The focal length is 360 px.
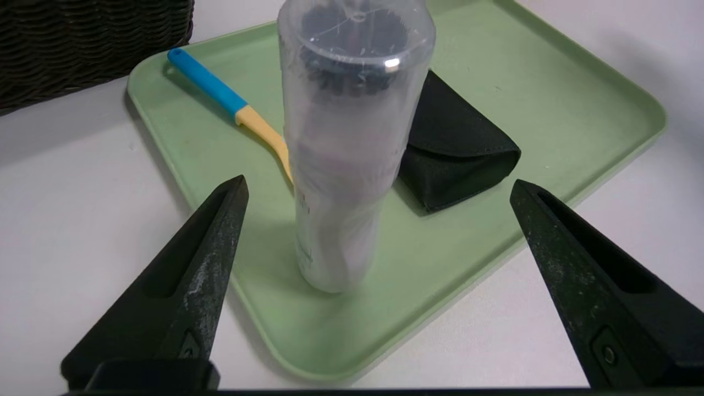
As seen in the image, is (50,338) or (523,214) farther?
(50,338)

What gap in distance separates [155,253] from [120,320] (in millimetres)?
152

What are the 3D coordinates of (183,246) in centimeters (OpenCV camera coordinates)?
(-4.1, 1.1, 8.7)

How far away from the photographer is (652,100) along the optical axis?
316mm

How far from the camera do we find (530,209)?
4.34 inches

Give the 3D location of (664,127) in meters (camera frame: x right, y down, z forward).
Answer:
(0.271, -0.063, 0.303)

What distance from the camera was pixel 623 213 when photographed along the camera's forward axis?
25.7cm

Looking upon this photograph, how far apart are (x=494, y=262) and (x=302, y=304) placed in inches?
4.72

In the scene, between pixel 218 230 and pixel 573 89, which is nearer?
pixel 218 230

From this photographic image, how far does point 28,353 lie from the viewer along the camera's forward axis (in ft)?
0.558

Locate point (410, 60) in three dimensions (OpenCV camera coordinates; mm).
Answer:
(13, -32, 81)

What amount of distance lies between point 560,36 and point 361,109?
1.204 ft

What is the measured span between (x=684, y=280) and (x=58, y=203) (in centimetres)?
40.2

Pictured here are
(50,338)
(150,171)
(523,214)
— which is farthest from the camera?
(150,171)

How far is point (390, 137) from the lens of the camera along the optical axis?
0.323 feet

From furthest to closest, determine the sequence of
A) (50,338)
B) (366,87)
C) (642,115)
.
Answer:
(642,115) > (50,338) > (366,87)

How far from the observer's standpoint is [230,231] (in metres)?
0.105

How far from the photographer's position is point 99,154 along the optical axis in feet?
0.765

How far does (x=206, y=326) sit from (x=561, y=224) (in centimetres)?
9.6

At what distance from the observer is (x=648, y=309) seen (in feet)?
0.233

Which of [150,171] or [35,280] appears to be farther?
[150,171]

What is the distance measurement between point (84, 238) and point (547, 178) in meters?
0.310

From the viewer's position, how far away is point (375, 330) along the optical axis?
192mm
